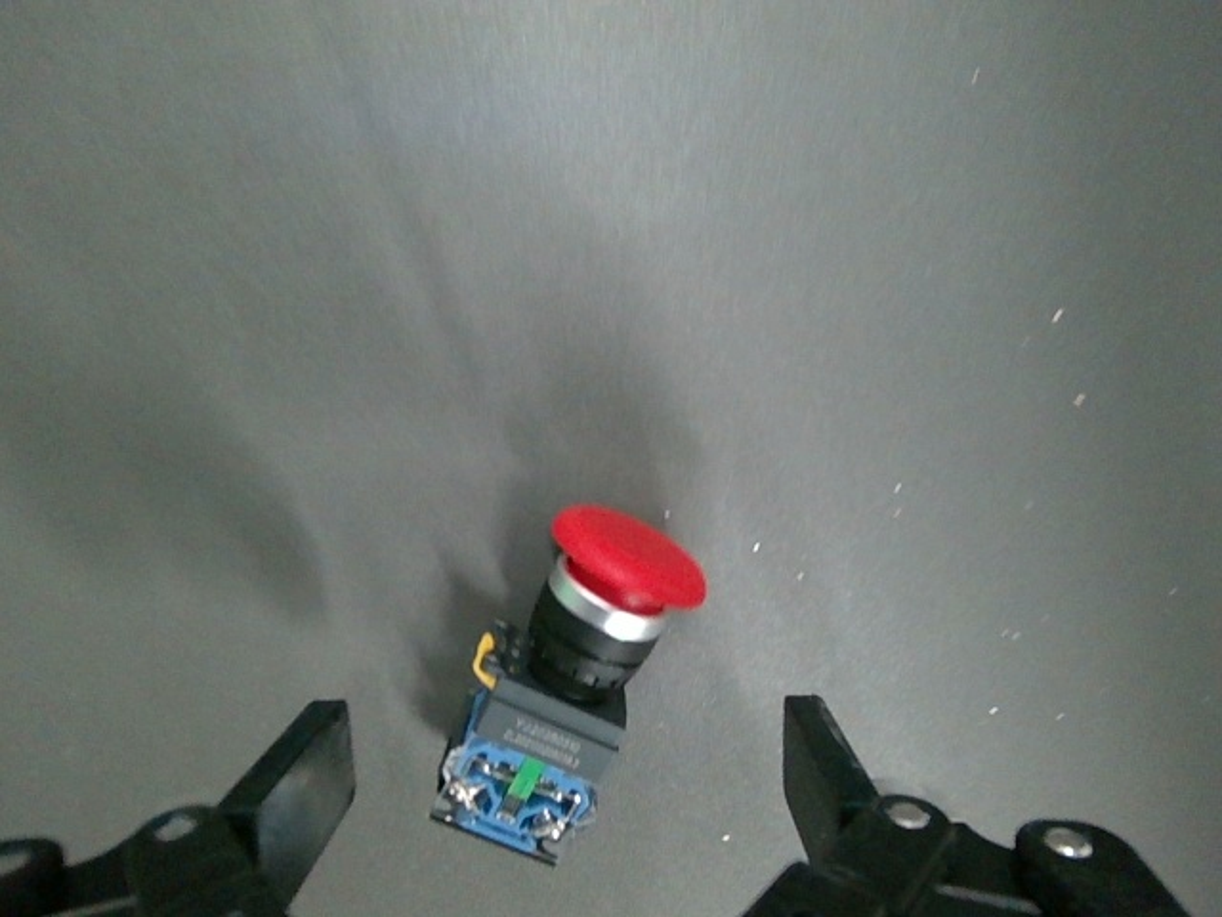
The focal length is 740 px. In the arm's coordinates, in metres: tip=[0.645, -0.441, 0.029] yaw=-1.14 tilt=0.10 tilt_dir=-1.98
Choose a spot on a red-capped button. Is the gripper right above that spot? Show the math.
Red-capped button: at (568, 696)
Spot straight below the gripper: (570, 744)
Error right in the image ~ 0.000 m
Error up in the image ~ 0.010 m
Image right, in the arm's axes = (cos(yaw), sin(yaw)) = (cos(-1.14), sin(-1.14)) = (0.418, -0.909)
Image up, in the arm's axes = (-sin(yaw), cos(yaw)) = (0.909, 0.418)
Move = error right * image right + error up * image up = 0.000 * (0.418, -0.909) + 0.010 * (0.909, 0.418) = (0.009, 0.004) m
Goal = tip + move = (0.645, -0.441) + (0.009, 0.004) = (0.654, -0.437) m
Distance to move = sqrt(0.009**2 + 0.004**2) = 0.010 m
Lined up (within 0.02 m)? 0.010 < 0.02, so yes
